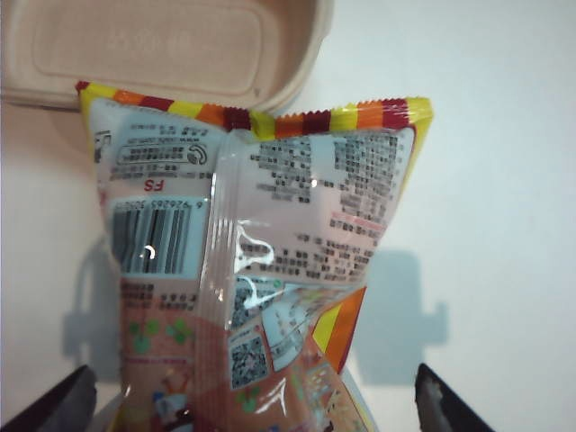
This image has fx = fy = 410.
range to the box near (161, 49) from gripper tips: 19 centimeters
